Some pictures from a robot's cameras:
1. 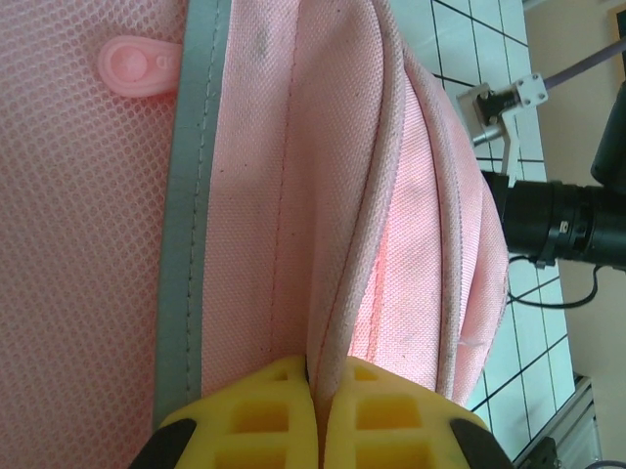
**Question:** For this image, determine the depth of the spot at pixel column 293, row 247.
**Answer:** The spot at pixel column 293, row 247 lies at roughly 9.6 centimeters from the camera.

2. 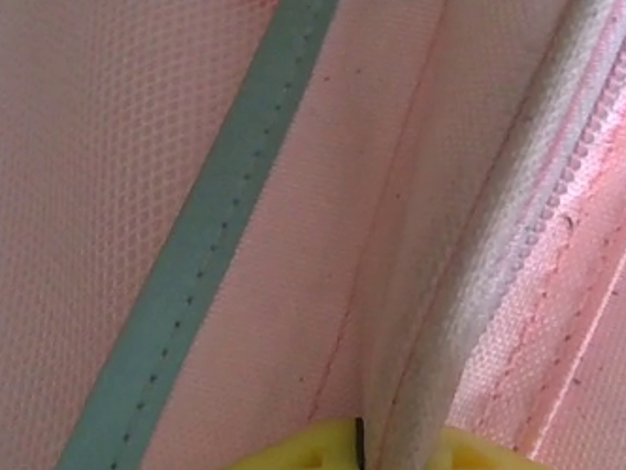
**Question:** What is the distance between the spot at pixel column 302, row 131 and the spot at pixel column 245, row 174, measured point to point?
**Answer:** distance from the spot at pixel column 302, row 131 to the spot at pixel column 245, row 174 is roughly 1.0 centimeters

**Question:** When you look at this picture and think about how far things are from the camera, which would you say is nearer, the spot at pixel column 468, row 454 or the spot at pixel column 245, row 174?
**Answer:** Of the two, the spot at pixel column 468, row 454 and the spot at pixel column 245, row 174, the one nearest the camera is the spot at pixel column 468, row 454.

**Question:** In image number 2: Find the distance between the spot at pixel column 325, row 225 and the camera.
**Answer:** From the lens, the spot at pixel column 325, row 225 is about 10.4 centimeters away.

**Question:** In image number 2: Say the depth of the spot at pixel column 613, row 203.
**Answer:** From where the picture was taken, the spot at pixel column 613, row 203 is about 11.0 centimeters away.

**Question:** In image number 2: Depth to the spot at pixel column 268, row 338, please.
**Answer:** The depth of the spot at pixel column 268, row 338 is 10.2 centimeters.

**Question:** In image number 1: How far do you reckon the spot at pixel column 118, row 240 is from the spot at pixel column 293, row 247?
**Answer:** The estimated distance from the spot at pixel column 293, row 247 to the spot at pixel column 118, row 240 is 4.2 centimeters.

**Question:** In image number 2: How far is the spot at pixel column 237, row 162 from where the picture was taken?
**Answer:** Measured from the camera, the spot at pixel column 237, row 162 is 10.5 centimeters away.

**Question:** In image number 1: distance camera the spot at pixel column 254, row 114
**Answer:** The distance from the camera to the spot at pixel column 254, row 114 comes out to 9.8 centimeters.

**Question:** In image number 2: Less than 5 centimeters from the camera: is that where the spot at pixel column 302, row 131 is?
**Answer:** No.

